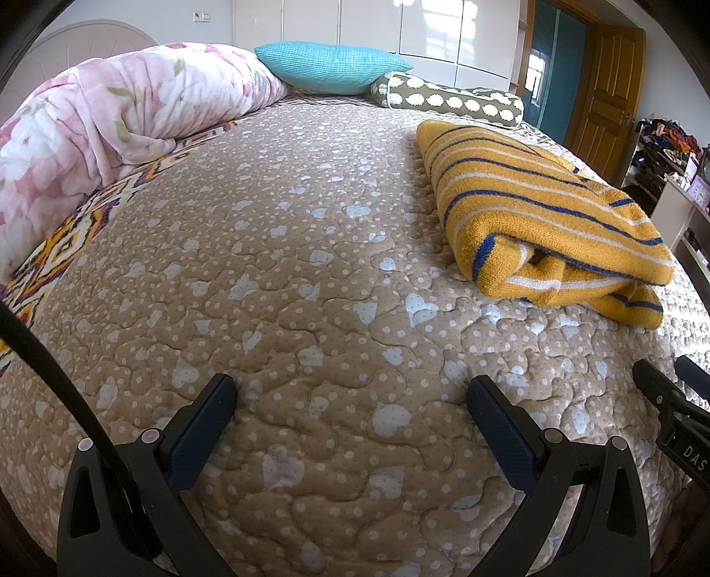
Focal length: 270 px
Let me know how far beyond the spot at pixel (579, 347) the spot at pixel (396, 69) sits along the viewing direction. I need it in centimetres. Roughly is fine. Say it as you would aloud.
forty-two centimetres

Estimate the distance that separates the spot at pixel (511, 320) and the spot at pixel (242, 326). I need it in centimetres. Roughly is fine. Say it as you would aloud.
fourteen centimetres

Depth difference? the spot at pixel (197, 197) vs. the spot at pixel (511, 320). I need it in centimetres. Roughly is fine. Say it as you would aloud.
nine centimetres

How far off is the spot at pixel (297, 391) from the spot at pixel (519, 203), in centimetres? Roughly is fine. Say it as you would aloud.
fourteen centimetres

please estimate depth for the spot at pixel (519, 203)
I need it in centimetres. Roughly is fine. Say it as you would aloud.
twelve centimetres

